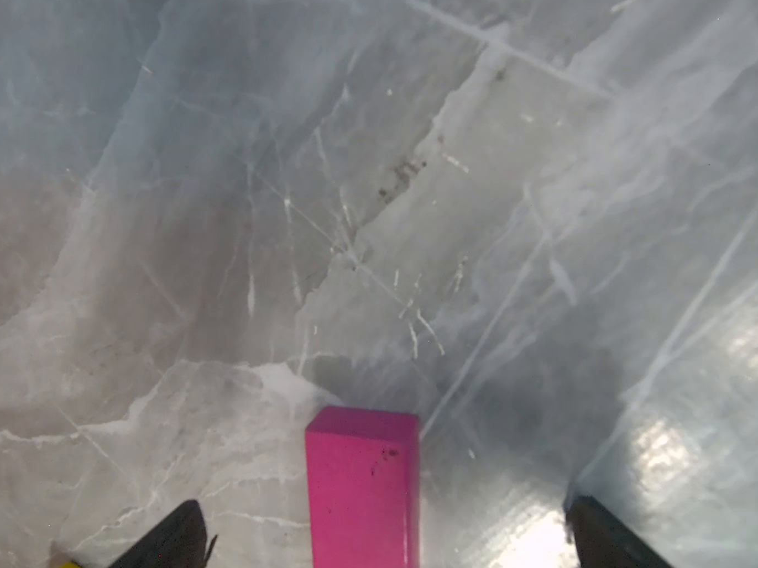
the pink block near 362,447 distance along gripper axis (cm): 0.8
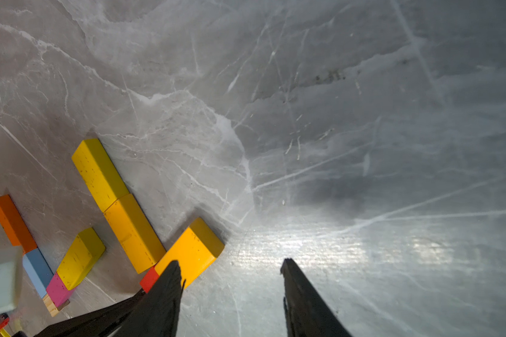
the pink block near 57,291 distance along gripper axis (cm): 9.8
